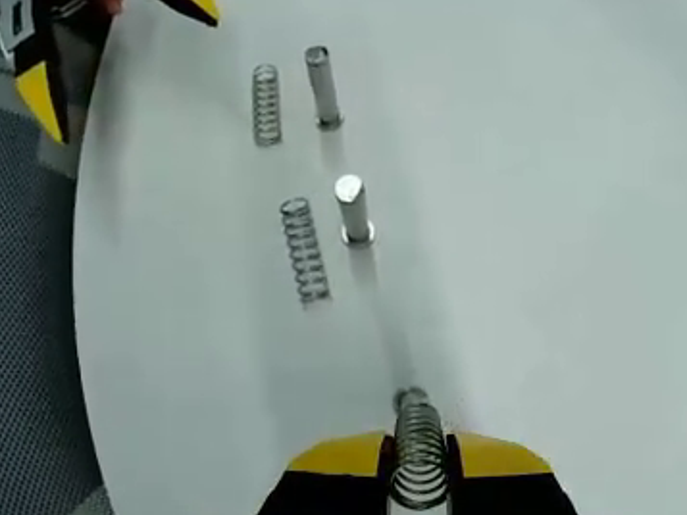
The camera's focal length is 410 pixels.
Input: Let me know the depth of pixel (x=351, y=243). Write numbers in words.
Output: Twenty-one centimetres.
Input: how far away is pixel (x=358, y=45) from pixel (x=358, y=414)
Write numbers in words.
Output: Twenty-two centimetres.
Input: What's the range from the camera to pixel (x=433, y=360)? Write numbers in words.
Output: Nineteen centimetres.
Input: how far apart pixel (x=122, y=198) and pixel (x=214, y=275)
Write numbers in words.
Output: Nine centimetres.
